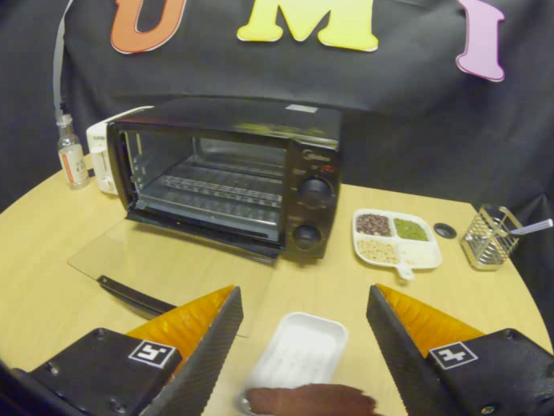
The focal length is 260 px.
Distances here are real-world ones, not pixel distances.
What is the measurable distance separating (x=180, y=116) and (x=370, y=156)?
1.594ft

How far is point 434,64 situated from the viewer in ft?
1.472

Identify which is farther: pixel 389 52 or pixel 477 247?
pixel 389 52

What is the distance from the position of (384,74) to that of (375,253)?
482mm

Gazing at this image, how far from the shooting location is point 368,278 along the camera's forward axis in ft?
1.149

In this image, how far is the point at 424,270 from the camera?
359 mm

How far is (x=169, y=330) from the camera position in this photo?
9.6cm

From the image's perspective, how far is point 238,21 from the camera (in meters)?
0.485

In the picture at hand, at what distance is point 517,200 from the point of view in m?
0.586

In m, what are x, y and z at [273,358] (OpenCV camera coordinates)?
(-0.011, 0.186, 0.231)

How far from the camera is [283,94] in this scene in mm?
581

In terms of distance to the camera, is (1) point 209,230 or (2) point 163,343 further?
(1) point 209,230

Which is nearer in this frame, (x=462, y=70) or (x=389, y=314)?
(x=389, y=314)

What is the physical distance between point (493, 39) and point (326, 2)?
0.473m

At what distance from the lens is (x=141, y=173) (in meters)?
0.401

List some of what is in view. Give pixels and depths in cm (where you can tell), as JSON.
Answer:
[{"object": "white tray", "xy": [302, 354], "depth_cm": 23.8}, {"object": "counter", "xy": [30, 282]}]

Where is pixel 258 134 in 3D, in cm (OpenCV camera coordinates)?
(-2.2, -9.3, 27.6)

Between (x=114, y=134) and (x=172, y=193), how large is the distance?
15.5 centimetres
